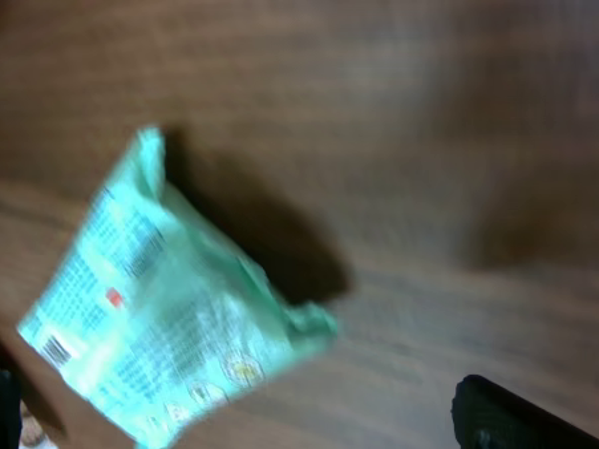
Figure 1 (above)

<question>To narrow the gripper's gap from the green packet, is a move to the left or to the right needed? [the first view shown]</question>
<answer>Left</answer>
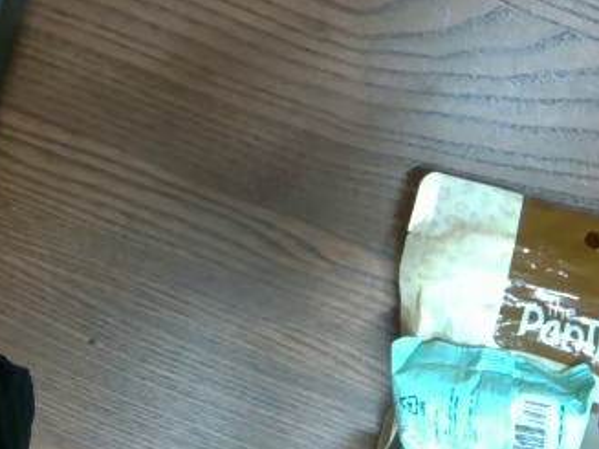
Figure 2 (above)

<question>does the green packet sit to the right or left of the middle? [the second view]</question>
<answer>Right</answer>
